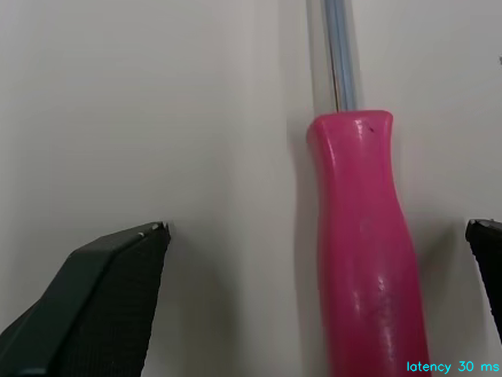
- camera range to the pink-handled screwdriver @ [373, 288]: 9 cm
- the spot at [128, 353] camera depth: 8 cm
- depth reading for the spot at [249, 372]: 10 cm
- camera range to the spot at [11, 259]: 11 cm
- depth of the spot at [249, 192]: 11 cm
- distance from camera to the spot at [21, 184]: 11 cm
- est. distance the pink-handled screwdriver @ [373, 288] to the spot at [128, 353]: 5 cm
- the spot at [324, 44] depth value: 11 cm
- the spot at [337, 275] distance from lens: 9 cm
